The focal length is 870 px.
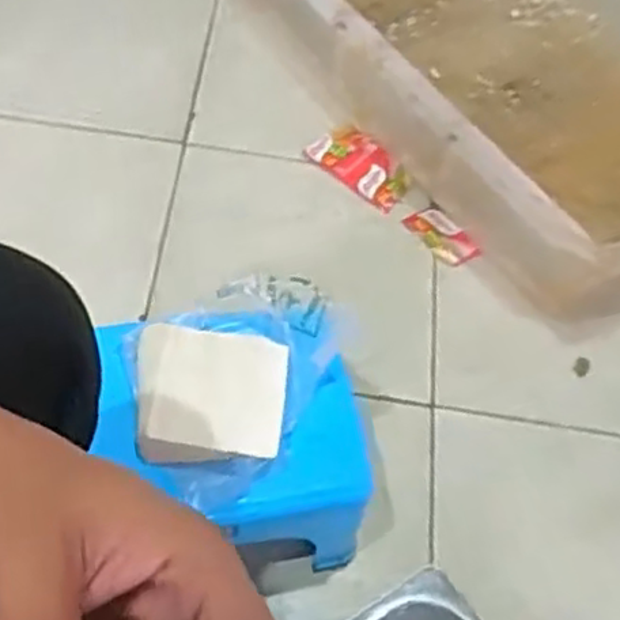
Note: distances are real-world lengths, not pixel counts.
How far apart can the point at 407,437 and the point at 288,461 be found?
24.8 cm

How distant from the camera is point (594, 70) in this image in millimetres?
1222

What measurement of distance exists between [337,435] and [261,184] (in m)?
0.416

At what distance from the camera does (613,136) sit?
1.149 metres

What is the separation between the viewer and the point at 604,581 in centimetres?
84.0

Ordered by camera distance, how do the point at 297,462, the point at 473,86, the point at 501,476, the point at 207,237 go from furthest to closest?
the point at 473,86
the point at 207,237
the point at 501,476
the point at 297,462

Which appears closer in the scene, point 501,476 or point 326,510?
point 326,510

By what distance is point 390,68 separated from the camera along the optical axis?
1.005m

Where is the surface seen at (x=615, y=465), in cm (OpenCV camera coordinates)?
(29.7, 15.4, 89.5)

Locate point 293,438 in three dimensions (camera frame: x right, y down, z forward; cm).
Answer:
(-1.5, 10.0, 67.5)

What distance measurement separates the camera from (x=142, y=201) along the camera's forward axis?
3.277 feet

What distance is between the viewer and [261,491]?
2.140ft

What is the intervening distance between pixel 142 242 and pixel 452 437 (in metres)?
0.399

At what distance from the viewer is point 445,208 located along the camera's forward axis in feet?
3.468

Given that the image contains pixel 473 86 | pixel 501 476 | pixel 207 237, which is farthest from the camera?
pixel 473 86

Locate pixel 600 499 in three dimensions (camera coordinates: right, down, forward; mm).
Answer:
(278, 185, 880)

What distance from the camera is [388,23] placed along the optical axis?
120.9 centimetres

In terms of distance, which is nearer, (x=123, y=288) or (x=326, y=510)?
(x=326, y=510)

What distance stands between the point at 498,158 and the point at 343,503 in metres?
0.435

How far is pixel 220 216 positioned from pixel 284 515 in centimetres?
43.3

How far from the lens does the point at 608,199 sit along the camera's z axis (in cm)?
109.0

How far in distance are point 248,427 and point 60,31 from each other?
764 millimetres

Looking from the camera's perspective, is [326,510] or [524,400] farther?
[524,400]
